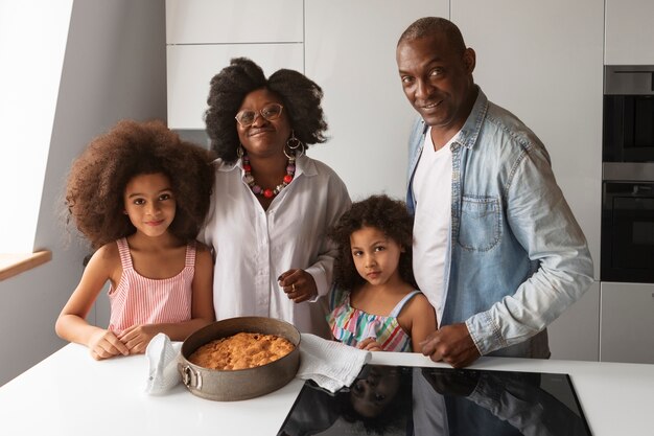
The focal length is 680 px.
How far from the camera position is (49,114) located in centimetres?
232

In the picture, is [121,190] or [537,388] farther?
[121,190]

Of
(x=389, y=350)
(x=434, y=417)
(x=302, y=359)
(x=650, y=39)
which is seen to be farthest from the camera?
(x=650, y=39)

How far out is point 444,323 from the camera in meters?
1.53

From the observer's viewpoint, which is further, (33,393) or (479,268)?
(479,268)

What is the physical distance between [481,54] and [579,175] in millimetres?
609

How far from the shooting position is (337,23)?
275cm

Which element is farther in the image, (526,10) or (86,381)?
(526,10)

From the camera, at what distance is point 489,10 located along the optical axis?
2672 mm

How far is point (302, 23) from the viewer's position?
2.77 metres

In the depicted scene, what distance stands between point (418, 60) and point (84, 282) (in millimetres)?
937

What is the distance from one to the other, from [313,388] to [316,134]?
754 mm

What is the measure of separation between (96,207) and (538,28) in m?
1.85

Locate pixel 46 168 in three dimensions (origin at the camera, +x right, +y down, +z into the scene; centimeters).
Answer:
(-95, -17, 232)

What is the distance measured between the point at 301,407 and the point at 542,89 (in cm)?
195

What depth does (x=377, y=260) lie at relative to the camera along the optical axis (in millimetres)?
1646

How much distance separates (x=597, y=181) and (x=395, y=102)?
848 mm

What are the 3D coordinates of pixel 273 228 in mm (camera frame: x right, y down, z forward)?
(-129, 25, 1637)

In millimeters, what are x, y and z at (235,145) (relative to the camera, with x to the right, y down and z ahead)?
(-228, -180, 1706)

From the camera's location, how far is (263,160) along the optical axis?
66.2 inches

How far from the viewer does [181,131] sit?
2988mm

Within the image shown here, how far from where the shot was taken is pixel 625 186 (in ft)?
8.80

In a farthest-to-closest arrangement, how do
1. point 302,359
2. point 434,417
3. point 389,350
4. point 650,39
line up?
point 650,39
point 389,350
point 302,359
point 434,417
